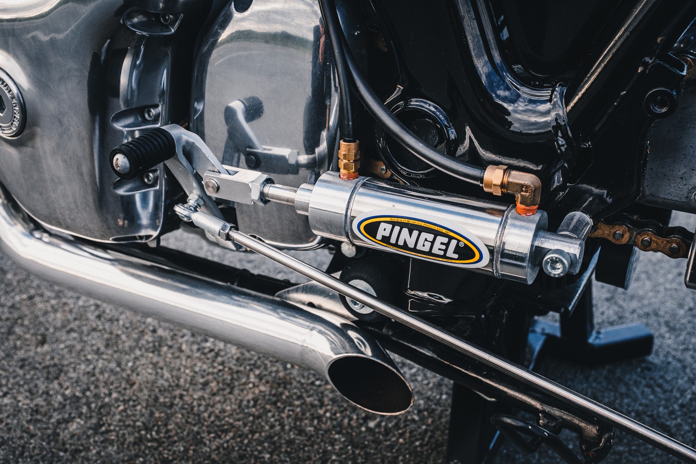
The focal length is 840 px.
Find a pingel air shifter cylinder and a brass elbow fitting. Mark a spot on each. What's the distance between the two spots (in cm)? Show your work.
Pingel air shifter cylinder: at (427, 224), depth ≈ 46.0 cm
Brass elbow fitting: at (514, 187), depth ≈ 44.0 cm
Gap in the image plane ≈ 4.8 cm
Depth gap = 46.0 - 44.0 = 2.0 cm
Distance = sqrt(gap in the image plane^2 + depth gap^2) = sqrt(4.8^2 + 2.0^2) = 5.2 cm
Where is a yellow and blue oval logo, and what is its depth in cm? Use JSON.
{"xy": [422, 237], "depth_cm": 46.4}
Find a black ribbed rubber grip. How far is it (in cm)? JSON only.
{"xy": [144, 152], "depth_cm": 50.8}
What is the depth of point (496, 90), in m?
0.47
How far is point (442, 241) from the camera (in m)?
0.46
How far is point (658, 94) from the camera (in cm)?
43.8
